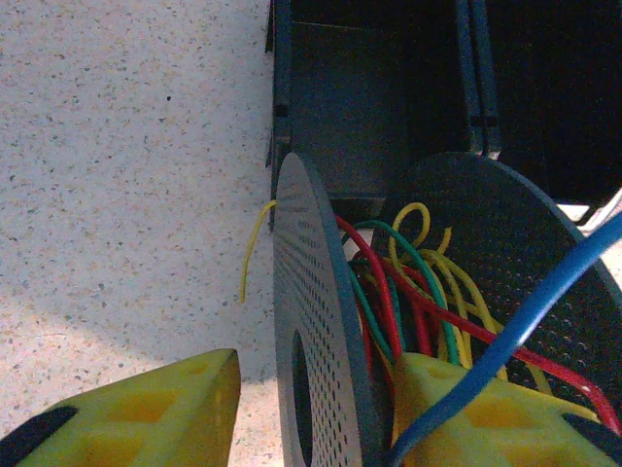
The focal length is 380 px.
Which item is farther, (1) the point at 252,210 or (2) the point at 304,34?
(2) the point at 304,34

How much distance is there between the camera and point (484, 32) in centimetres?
22.9

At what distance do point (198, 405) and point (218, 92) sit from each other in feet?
0.834

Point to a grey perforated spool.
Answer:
(311, 332)

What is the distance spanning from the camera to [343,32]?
0.975 feet

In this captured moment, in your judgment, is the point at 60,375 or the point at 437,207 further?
the point at 60,375

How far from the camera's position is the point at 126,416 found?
0.221 feet

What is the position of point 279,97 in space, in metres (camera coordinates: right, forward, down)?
(-0.017, 0.199, -0.071)

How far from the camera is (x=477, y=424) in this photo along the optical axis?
0.218 feet

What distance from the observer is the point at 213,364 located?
3.18 inches

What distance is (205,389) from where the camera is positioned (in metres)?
0.070

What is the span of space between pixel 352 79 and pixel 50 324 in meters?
0.270

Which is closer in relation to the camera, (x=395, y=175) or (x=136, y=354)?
(x=136, y=354)

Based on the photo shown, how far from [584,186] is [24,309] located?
0.392 m

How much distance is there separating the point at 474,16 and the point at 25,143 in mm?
300

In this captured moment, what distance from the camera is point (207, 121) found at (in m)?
0.272

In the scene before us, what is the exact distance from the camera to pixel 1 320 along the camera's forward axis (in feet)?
0.758

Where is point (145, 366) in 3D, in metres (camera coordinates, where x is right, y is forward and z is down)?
(-0.106, 0.241, 0.085)
